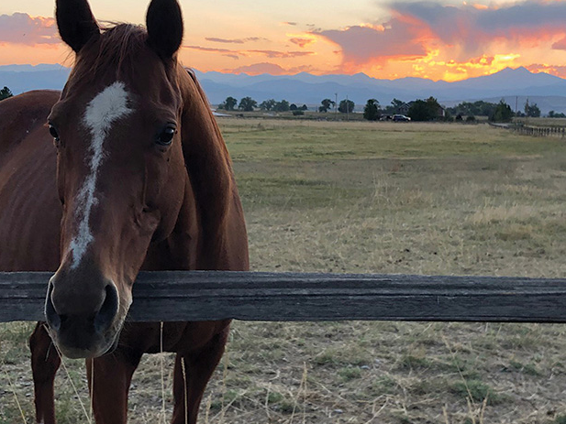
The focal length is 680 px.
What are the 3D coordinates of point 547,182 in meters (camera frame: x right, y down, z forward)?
(8.01, -0.89, 20.20)

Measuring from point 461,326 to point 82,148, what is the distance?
5442 millimetres

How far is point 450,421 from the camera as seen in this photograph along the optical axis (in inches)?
184

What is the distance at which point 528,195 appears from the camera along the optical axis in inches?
659

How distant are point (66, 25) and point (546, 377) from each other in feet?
15.3

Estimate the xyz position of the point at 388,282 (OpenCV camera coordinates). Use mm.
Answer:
(342, 228, 2188)

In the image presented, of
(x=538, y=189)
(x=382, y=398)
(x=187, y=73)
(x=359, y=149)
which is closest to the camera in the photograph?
(x=187, y=73)

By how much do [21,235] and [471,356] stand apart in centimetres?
396

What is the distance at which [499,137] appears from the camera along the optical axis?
57.8 meters

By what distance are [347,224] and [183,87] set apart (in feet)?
33.7

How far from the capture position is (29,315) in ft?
7.33

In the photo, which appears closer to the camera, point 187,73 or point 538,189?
point 187,73

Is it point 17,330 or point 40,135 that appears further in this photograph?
point 17,330

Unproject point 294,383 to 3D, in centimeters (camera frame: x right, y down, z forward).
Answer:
(10, 137, 546)

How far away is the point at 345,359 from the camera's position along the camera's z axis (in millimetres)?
5957

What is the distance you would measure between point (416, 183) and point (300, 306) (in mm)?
19304

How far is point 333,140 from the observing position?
4925 centimetres

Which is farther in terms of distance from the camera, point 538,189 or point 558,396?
point 538,189

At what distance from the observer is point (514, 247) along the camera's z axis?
10.3 meters

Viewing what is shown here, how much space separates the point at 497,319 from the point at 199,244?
128cm

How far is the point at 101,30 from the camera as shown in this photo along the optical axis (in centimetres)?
259

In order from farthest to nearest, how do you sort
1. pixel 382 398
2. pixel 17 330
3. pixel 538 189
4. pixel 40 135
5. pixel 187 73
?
pixel 538 189
pixel 17 330
pixel 382 398
pixel 40 135
pixel 187 73

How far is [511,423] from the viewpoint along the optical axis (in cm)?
466
